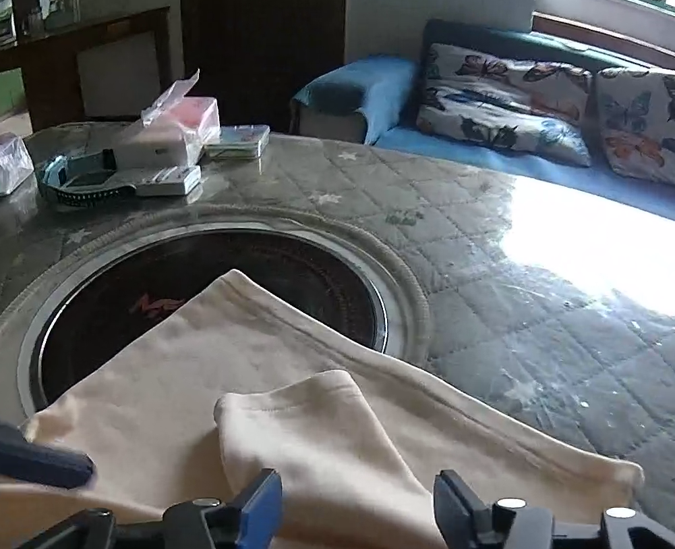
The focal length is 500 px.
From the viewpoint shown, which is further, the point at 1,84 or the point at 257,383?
the point at 1,84

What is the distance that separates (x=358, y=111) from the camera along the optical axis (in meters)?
1.327

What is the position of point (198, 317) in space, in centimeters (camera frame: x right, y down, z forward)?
(-8.8, 2.5, 31.2)

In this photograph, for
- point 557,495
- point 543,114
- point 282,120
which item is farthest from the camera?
point 282,120

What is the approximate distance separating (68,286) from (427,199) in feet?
1.058

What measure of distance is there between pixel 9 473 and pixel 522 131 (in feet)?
5.400

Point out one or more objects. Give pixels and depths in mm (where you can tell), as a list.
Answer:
- round dark glass hotplate (288,269)
- grey quilted table cover (592,323): 317 mm
- dark round tray (81,184): 488 mm
- cream cotton garment (329,431): 229 mm

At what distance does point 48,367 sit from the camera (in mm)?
285

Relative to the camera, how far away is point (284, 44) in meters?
2.310

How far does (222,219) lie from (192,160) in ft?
0.414

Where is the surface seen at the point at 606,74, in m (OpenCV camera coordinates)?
(0.963, -0.778, 1.563)

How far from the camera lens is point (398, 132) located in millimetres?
1570

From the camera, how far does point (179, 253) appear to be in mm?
388

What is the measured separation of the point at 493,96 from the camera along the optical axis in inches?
64.70

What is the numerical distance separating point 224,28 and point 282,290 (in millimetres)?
2485

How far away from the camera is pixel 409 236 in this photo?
406mm

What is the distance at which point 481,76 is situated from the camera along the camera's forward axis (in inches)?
66.95

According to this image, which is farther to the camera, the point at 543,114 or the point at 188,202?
the point at 543,114
